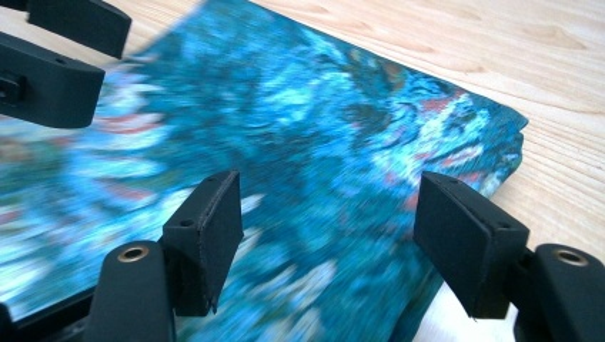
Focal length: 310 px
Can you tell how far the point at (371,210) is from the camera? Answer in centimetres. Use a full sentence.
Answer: In this image, the depth of the point at (371,210) is roughly 12.3 centimetres.
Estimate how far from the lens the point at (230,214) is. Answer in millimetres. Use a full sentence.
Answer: The distance from the camera to the point at (230,214) is 86 millimetres.
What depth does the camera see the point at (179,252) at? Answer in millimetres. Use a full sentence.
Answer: From where the picture was taken, the point at (179,252) is about 66 millimetres away.
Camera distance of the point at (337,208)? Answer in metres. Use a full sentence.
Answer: Measured from the camera, the point at (337,208) is 0.125 metres away.
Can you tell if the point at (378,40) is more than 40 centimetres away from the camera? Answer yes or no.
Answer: No.
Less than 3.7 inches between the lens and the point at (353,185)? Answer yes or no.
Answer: No.
